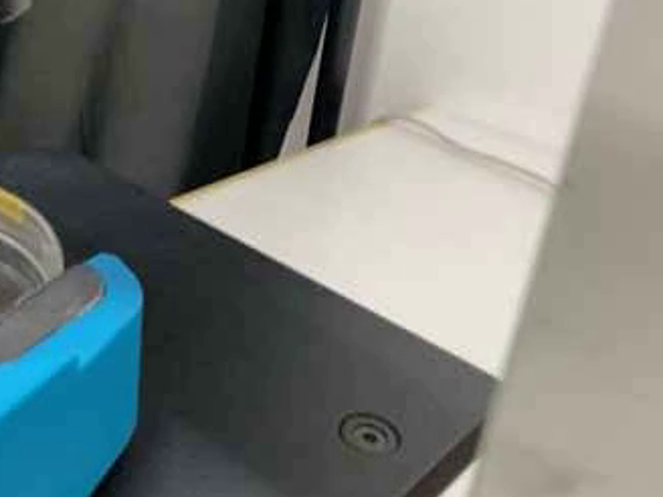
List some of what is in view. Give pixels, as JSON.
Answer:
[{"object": "pale microscope post", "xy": [637, 207]}]

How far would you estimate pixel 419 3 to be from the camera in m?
0.924

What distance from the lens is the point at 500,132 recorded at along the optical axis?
36.07 inches

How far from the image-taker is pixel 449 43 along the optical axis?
0.922m

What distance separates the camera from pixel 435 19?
0.922m

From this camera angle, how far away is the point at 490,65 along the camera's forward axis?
2.980 ft

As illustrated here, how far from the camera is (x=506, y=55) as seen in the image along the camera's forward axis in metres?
0.896
